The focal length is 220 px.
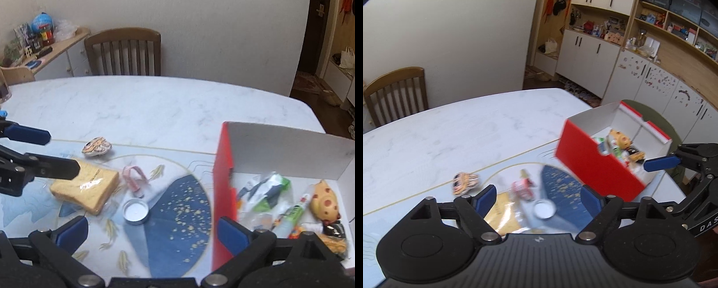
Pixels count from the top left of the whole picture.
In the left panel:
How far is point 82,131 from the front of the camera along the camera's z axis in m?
0.46

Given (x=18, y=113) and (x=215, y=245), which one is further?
(x=18, y=113)

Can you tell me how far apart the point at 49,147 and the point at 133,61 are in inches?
37.50

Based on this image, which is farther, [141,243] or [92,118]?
[92,118]

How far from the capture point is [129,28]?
1.07 m

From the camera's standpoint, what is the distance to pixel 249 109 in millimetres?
525

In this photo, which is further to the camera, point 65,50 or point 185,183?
point 65,50

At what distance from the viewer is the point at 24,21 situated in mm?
872

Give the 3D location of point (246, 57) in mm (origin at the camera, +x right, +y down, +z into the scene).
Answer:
(426, -533, 1188)

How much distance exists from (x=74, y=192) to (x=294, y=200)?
37.4 cm

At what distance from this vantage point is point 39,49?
3.055 ft

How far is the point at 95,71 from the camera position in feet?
4.04

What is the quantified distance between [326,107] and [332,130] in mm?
493

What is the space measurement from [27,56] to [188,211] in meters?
1.15

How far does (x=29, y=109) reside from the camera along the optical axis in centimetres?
54.5

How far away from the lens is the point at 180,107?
1.710 feet

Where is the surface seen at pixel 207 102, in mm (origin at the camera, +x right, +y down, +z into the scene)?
(77, -105, 537)
